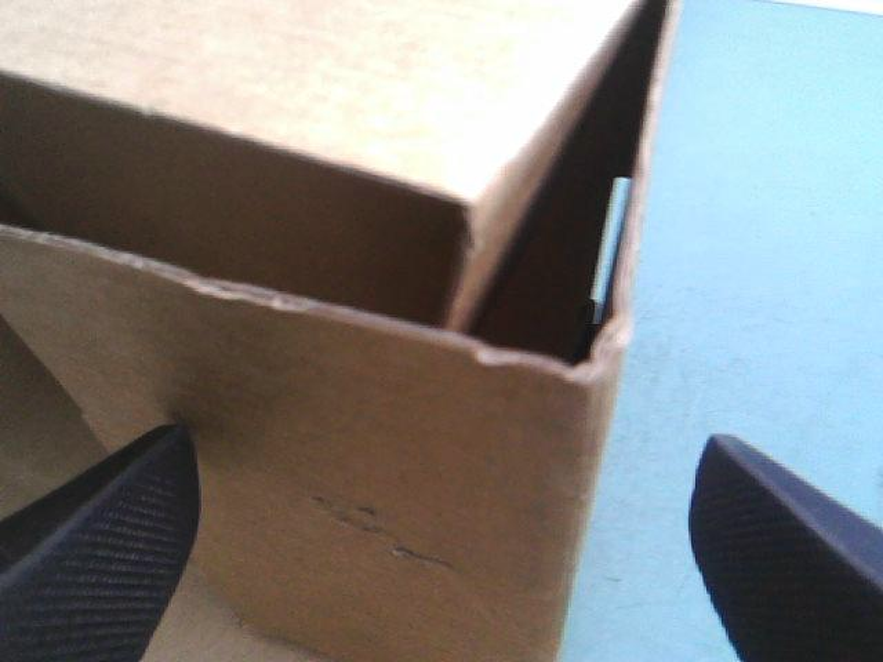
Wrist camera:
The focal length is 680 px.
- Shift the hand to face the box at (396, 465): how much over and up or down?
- Left by 8 millimetres; up by 12 millimetres
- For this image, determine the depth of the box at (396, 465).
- 105 millimetres
